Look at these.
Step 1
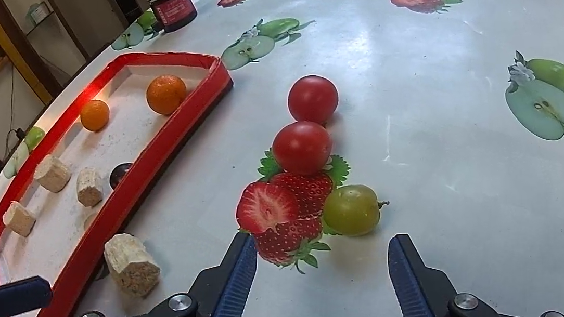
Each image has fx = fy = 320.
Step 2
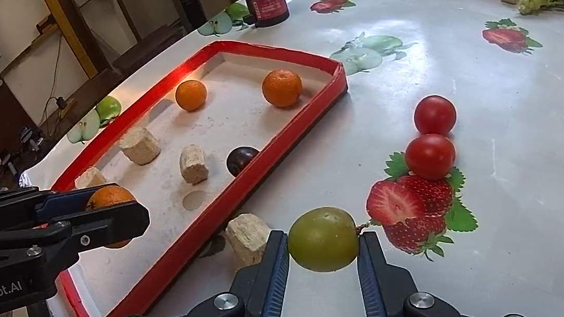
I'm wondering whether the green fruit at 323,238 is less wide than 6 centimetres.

yes

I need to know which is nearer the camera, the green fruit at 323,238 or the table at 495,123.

the green fruit

